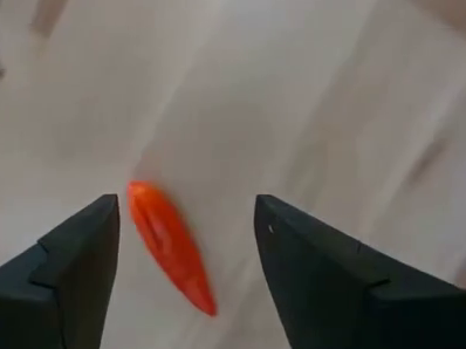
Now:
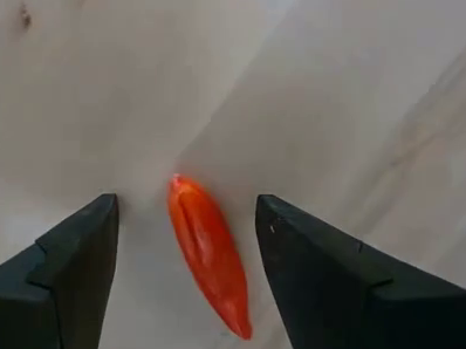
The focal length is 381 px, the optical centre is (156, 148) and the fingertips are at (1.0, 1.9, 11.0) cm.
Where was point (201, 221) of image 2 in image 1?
[156, 216]
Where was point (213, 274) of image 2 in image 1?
[174, 260]
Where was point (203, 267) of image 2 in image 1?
[164, 255]
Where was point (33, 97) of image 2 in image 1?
[11, 130]
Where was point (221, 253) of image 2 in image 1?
[179, 242]
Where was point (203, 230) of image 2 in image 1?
[159, 223]
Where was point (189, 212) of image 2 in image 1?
[145, 210]
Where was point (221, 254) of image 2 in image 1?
[179, 243]
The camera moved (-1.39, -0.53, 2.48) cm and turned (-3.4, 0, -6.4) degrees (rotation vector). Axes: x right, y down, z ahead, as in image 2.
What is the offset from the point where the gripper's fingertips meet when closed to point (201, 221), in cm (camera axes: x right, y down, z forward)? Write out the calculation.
Match in image 1: (156, 216)
Lens distortion: small
Without the rotation = (156, 216) rotated by (3.4, 0, 6.4) degrees = (150, 193)
Disparity in x = 150 - 201 = -51 px
Pixels from centre = 150 - 156 = -6 px
Depth = (focal length * move right - pixels from centre * move ahead) / disparity = (381 * (-1.39) - (-6) * 2.48) / (-51) = (-529.59 - (-14.88)) / (-51) = -514.71 / (-51) = 10.1 cm
Right of the camera = (x - centre x) * depth / focal length = (201 - 156) * 10.1 / 381 = 1.2 cm
Down from the camera = (y - centre y) * depth / focal length = (221 - 148) * 10.1 / 381 = 1.9 cm
From the fingertips = (right, down, depth) - fingertips = (1.2, 1.9, 10.1) - (1.0, 1.9, 11.0) = (0.2, 0.0, -0.9) cm
Between the fingers? yes
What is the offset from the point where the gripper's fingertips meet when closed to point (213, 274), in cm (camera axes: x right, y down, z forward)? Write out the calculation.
Match in image 1: (174, 260)
Lens distortion: small
Without the rotation = (174, 260) rotated by (3.4, 0, 6.4) degrees = (163, 237)
Disparity in x = 163 - 213 = -50 px
Pixels from centre = 163 - 156 = 7 px
Depth = (focal length * move right - pixels from centre * move ahead) / disparity = (381 * (-1.39) - 7 * 2.48) / (-50) = (-529.59 - 17.36) / (-50) = -546.95 / (-50) = 10.9 cm
Right of the camera = (x - centre x) * depth / focal length = (213 - 156) * 10.9 / 381 = 1.6 cm
Down from the camera = (y - centre y) * depth / focal length = (274 - 148) * 10.9 / 381 = 3.6 cm
From the fingertips = (right, down, depth) - fingertips = (1.6, 3.6, 10.9) - (1.0, 1.9, 11.0) = (0.6, 1.7, -0.1) cm
Between the fingers? maybe
